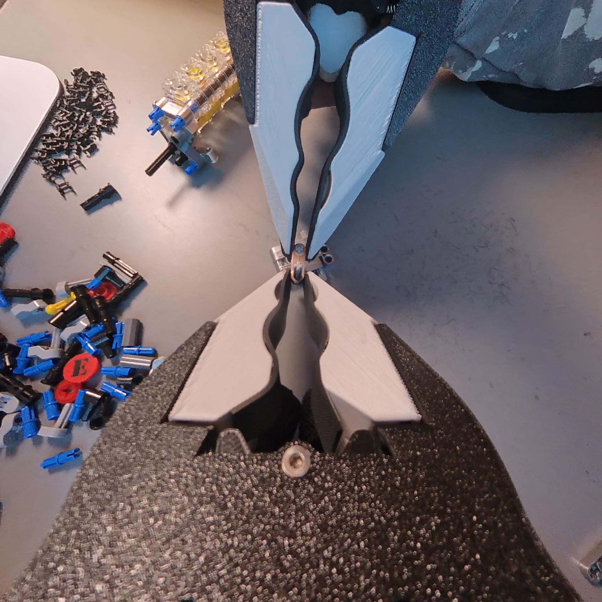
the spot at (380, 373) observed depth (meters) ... 0.076
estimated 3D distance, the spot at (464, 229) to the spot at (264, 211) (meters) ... 0.157
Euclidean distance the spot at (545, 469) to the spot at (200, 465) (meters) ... 0.208
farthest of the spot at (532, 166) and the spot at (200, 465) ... spot at (532, 166)
